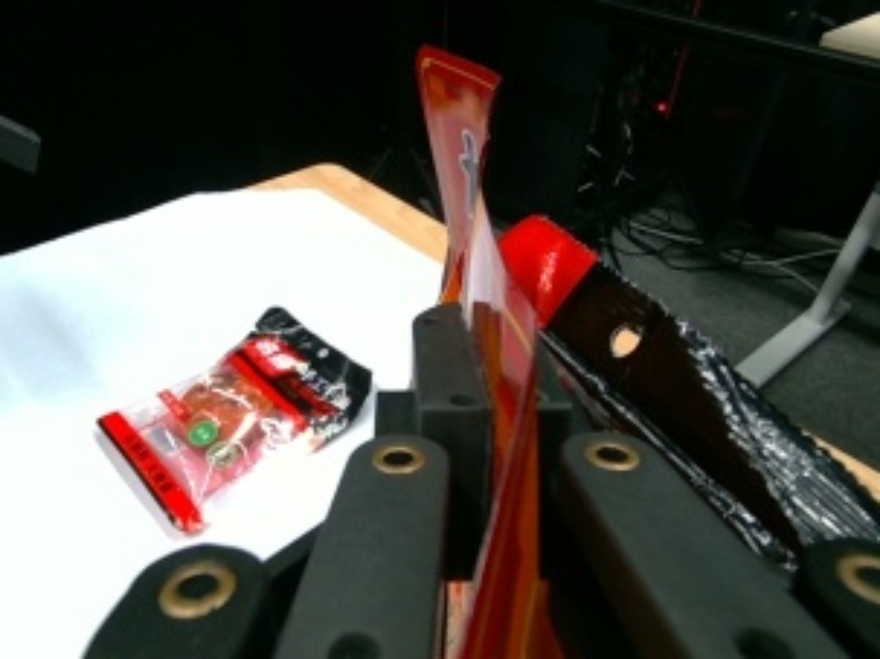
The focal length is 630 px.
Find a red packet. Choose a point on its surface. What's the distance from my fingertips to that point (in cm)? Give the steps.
Where the fingertips would meet: at (464, 347), depth ≈ 11.2 cm
Red packet: at (277, 396), depth ≈ 41.6 cm
Ahead = object depth - fingertip depth = 41.6 - 11.2 = 30.4 cm
Right of the fingertips ≈ -9.9 cm
Down from the fingertips ≈ 5.0 cm
Total distance = √(ahead² + right² + down²) = √(30.4² + (-9.9)² + 5.0²) = 32.4 cm
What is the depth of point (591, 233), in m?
1.876
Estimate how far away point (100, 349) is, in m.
0.465
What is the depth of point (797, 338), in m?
1.551
